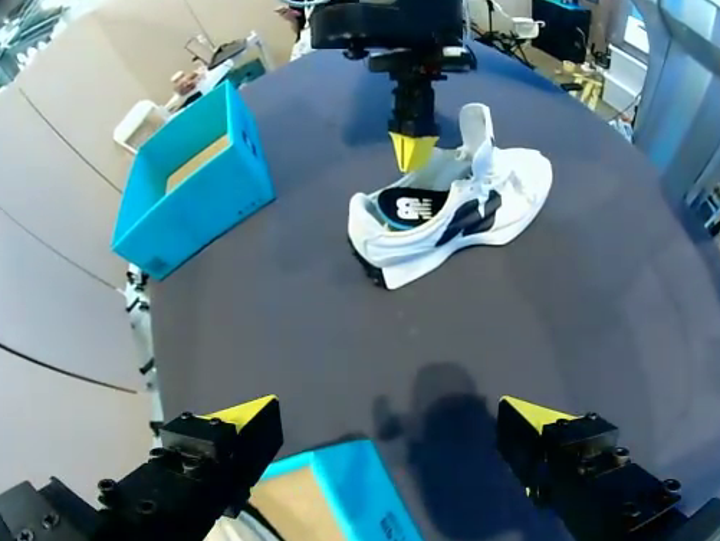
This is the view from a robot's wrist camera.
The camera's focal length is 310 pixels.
Between the spot at pixel <569, 311> and the spot at pixel <184, 369>, what's the distance? (Unit: cm) Leave out the unit.
56.5
Is the spot at pixel <286, 269> out past 98 centimetres from the camera? Write 1 for yes and 0 for no.
0
Quick one: the spot at pixel <436, 479> or the spot at pixel <345, 487>, which is farther out from the camera?
spot at pixel <436, 479>
Please tell me the depth of the spot at pixel <259, 46> as seen from the camera. (Unit: cm) Leave out the unit.
164.0
